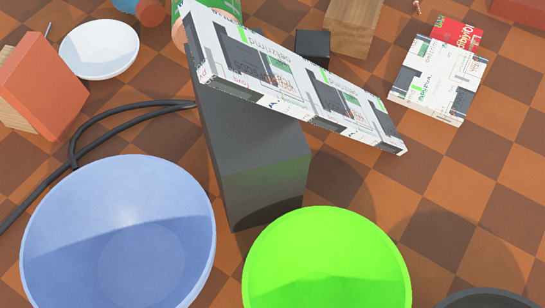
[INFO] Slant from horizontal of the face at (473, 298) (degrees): 80 degrees
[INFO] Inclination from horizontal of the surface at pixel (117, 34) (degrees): 43 degrees
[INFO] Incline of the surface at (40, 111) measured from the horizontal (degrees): 78 degrees
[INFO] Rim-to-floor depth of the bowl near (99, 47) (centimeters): 2.1 cm
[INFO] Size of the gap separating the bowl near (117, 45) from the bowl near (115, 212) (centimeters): 13.0 cm
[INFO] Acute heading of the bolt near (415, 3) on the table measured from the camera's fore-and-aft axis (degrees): 6 degrees
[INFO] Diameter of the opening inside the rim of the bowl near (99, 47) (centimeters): 7.9 cm
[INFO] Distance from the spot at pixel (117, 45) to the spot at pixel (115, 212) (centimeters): 20.7 cm
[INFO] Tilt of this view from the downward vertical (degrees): 30 degrees
